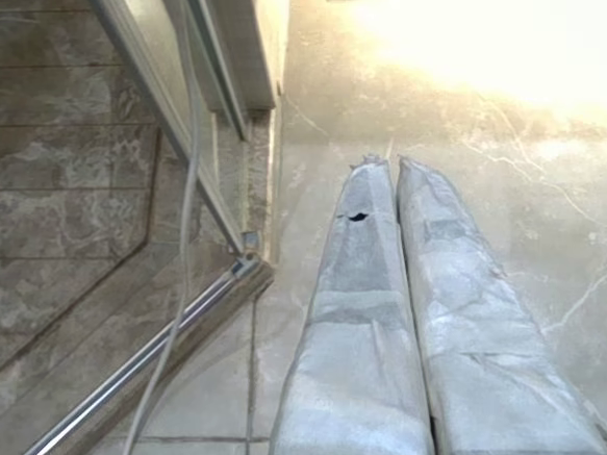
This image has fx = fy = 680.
* **the spot at column 145, row 285 range from camera:** 0.670 m
* **the spot at column 264, row 41 depth value:** 0.630 m
* **distance from the spot at column 597, row 288 to the spot at column 145, row 285:** 0.454 m
* **the spot at column 72, row 116 z distance from camera:** 0.751 m
* **distance from the spot at column 158, row 215 to the spot at column 106, row 304:** 0.106 m
